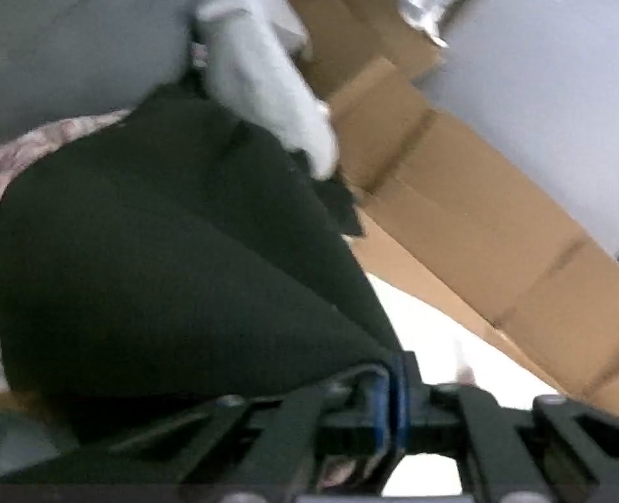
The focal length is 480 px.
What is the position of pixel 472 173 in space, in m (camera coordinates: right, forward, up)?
(0.201, 0.567, 0.097)

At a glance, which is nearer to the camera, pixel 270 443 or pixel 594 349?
pixel 270 443

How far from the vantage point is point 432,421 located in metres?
0.091

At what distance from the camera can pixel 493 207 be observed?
1.896 feet

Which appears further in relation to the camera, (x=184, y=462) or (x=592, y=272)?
(x=592, y=272)

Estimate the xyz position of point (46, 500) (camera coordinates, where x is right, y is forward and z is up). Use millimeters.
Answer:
(-41, 57, -37)

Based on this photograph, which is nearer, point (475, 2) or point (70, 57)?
point (70, 57)

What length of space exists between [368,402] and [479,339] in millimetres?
623

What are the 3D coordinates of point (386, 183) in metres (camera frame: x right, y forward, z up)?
(0.099, 0.616, 0.088)

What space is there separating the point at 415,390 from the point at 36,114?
34.6 centimetres

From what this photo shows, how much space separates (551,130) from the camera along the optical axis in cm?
56.0

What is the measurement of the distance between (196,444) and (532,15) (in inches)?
23.34

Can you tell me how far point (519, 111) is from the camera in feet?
1.841

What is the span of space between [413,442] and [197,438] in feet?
0.142

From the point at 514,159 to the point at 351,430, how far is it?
59.7 centimetres

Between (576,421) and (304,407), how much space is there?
2.02 inches

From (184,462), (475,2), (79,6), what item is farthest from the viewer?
(475,2)

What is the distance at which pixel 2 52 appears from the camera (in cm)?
27.3

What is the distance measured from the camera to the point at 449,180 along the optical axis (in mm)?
582

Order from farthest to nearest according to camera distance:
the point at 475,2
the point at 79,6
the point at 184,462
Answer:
1. the point at 475,2
2. the point at 79,6
3. the point at 184,462

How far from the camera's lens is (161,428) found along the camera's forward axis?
83mm

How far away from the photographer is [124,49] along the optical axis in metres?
0.359

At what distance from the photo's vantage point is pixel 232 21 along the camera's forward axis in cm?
42.4
